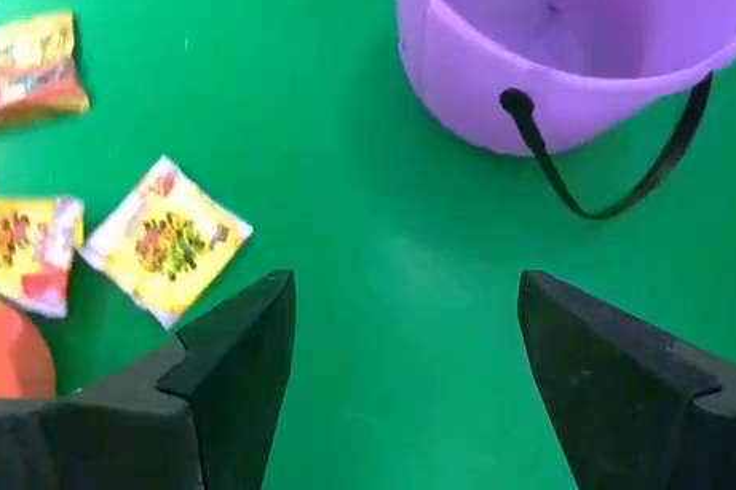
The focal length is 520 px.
Query: Where would you grab the purple bucket located at <578, 13>, its right or left side, to pull it out toward the nearest side edge of the image?
Result: Right.
Query: Want the purple bucket located at <578, 13> closer to the image centre? Push it from which side, left or right?
Result: Right.
